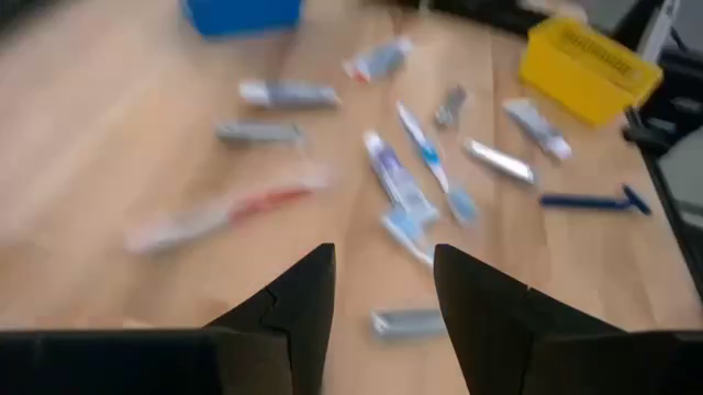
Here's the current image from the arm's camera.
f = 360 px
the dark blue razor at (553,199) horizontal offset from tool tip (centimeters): 19.3 right
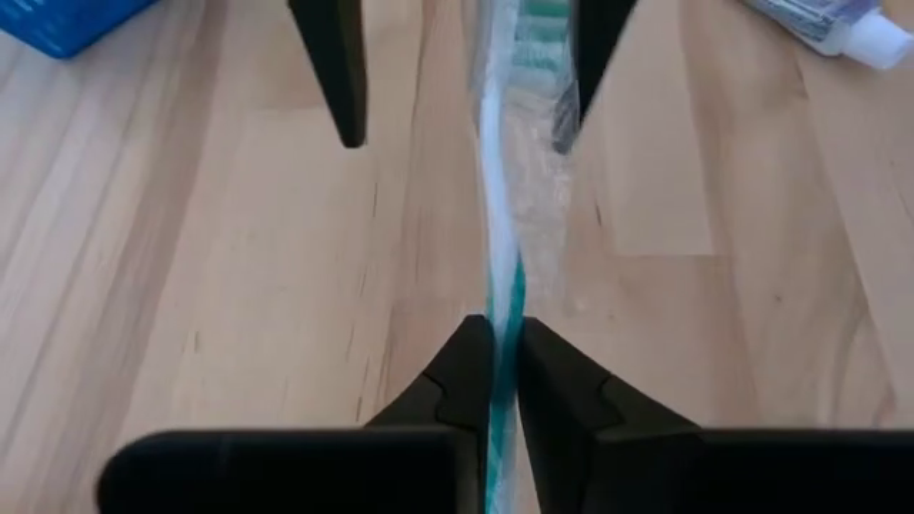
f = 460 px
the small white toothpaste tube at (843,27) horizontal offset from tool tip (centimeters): 15.9 right
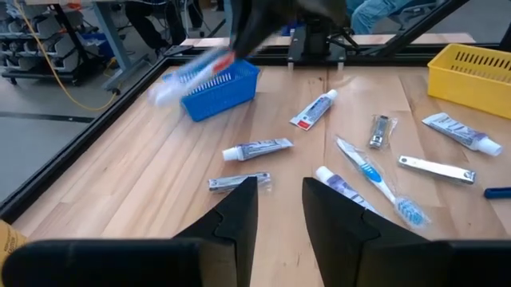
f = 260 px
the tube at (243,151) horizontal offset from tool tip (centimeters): 3.0 left
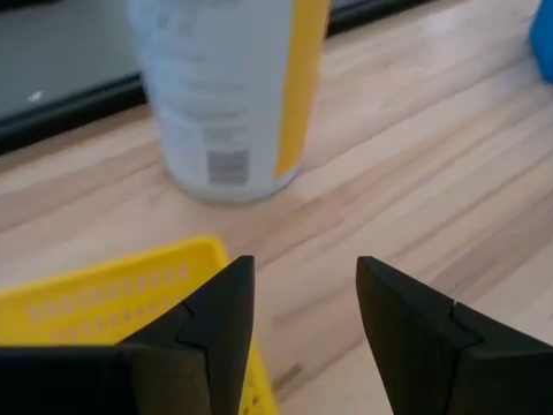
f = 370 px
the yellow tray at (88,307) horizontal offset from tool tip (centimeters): 10.1 left
